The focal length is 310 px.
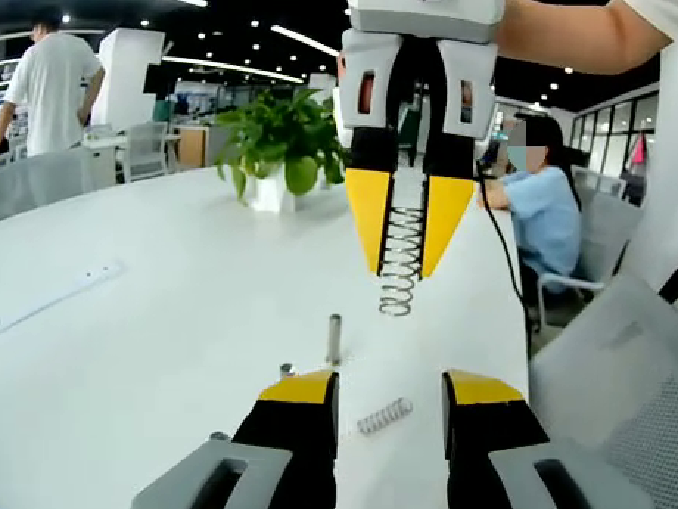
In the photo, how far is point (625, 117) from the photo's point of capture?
8.886 feet

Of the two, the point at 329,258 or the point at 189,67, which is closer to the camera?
the point at 329,258

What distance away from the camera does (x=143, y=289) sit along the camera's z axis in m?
0.378

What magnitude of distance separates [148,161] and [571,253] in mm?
3456

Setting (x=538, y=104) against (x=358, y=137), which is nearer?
(x=358, y=137)

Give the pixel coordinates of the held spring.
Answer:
(401, 269)

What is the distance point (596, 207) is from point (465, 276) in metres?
1.214

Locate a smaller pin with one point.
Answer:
(285, 371)

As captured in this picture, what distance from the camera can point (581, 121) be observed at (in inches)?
166.79

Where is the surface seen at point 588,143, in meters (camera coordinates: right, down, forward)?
(4.336, -1.934, 3.917)

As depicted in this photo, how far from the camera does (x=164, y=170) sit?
282.3 centimetres

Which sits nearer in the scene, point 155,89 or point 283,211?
point 283,211

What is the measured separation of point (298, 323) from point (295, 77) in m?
6.490

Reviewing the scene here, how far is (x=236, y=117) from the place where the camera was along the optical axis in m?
0.709

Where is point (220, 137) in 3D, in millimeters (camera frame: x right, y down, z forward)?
(-1853, -1722, 4275)

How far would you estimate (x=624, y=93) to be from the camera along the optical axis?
2727 mm

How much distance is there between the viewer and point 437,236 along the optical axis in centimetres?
13.0

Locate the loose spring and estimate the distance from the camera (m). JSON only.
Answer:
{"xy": [383, 416], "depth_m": 0.241}

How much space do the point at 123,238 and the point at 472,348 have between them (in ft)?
2.067

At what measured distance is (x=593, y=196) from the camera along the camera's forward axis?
1.163m

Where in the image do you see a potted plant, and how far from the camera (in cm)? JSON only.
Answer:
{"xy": [285, 146], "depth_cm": 61.2}
